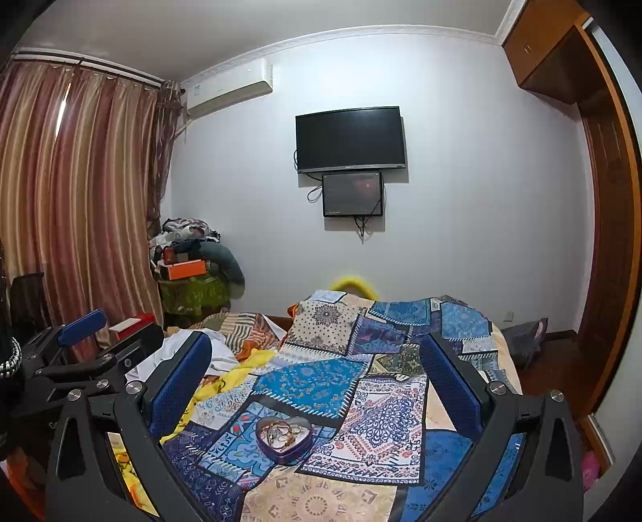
Which one is deeper in the image, the bedspread at x=313, y=381 or pixel x=511, y=190?
=> pixel x=511, y=190
distance camera pixel x=384, y=87
Give it in metres. A rough figure will do. Digits only.
=> 1.4
Distance from camera: which is greater, pixel x=406, y=351 or pixel x=366, y=453?
=> pixel x=406, y=351
Is the separation between pixel x=465, y=113 and the camera under 3 meters?
=> yes
Distance from pixel x=465, y=113 to the bedspread at x=313, y=381? Give it in metres. A rough figure will do. Digits only.
=> 1.9
Ranking pixel x=261, y=104 and pixel x=462, y=195 by distance from the camera, which comes out farther?
=> pixel x=261, y=104
What's the distance between pixel x=406, y=351 and pixel x=511, y=190? Give it in metres. A rough figure will do. Digits only.
=> 1.5
